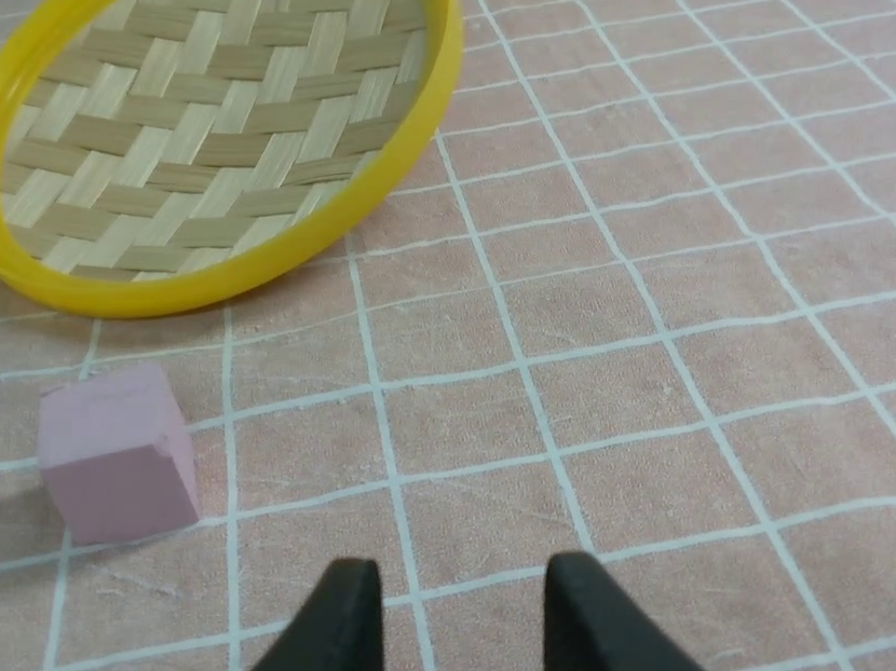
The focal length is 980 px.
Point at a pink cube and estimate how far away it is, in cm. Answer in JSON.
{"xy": [114, 453], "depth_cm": 26.1}
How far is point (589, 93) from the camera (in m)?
0.451
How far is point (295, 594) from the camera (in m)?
0.264
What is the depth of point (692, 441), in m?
0.288
